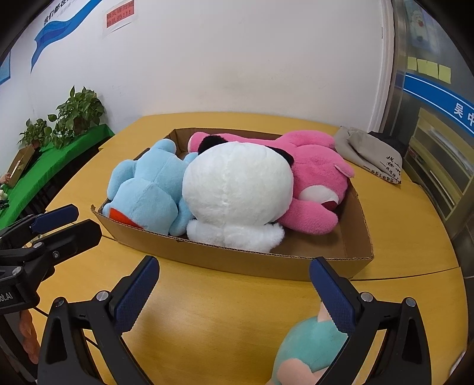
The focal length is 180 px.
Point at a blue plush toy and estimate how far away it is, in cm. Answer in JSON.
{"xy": [145, 187], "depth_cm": 26.5}
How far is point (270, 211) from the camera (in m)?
0.232
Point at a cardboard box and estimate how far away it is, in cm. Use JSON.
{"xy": [346, 248], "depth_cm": 28.5}
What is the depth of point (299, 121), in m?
0.777
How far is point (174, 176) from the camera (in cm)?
29.4
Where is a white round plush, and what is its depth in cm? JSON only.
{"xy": [234, 183], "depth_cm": 21.7}
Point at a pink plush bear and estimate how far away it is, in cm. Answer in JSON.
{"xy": [321, 173], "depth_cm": 28.7}
